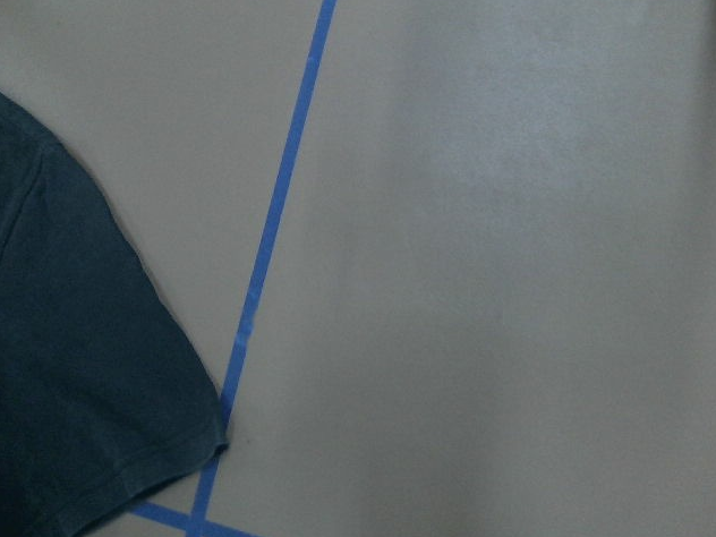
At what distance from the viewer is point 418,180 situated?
1.120 feet

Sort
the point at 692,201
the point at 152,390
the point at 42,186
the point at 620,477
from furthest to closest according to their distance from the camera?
the point at 42,186 → the point at 152,390 → the point at 692,201 → the point at 620,477

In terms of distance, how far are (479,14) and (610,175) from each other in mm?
140

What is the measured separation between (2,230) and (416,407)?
1.044 ft

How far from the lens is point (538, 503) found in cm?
29.4

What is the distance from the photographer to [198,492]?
0.33m

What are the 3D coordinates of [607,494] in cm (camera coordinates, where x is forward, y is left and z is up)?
(29.0, -13.8, -12.5)

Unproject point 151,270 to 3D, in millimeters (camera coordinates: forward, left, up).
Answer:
(362, 143, -1)

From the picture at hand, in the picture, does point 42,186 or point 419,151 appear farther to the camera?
point 42,186

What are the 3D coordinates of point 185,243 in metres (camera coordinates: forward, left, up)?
(0.360, 0.119, 0.018)

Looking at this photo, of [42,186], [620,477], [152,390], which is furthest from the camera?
[42,186]

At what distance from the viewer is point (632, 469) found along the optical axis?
0.29 m

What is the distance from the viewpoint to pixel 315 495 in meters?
0.32

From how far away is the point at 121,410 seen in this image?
0.34 m

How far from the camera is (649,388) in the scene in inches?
11.62

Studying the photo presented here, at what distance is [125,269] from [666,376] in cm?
34.7

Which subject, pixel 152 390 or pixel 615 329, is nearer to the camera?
pixel 615 329

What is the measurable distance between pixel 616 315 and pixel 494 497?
0.13 metres

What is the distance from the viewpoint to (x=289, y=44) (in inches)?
14.70

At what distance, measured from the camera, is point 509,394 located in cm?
30.6

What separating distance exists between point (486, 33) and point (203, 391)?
0.30m

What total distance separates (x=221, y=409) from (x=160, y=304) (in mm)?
83
